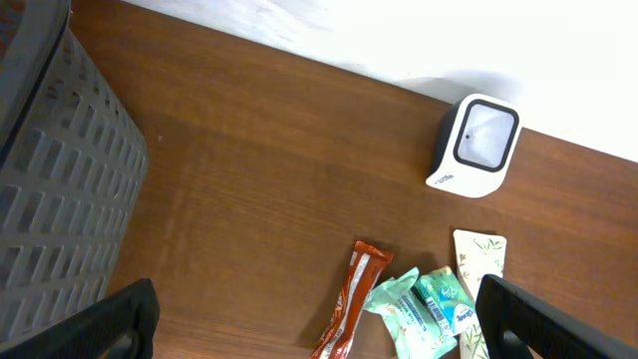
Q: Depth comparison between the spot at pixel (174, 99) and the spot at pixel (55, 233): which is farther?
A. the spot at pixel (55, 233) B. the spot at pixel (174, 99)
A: B
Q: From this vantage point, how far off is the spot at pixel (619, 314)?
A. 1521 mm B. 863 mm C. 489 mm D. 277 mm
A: C
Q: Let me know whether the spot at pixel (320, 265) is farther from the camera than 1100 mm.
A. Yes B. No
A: B
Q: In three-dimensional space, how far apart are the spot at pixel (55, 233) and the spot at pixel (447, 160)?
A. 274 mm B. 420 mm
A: B
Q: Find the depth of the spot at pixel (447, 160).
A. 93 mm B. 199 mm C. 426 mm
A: C
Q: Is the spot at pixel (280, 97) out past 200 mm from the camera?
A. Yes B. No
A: A
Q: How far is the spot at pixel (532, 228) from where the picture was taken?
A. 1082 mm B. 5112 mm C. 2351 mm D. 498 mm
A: D
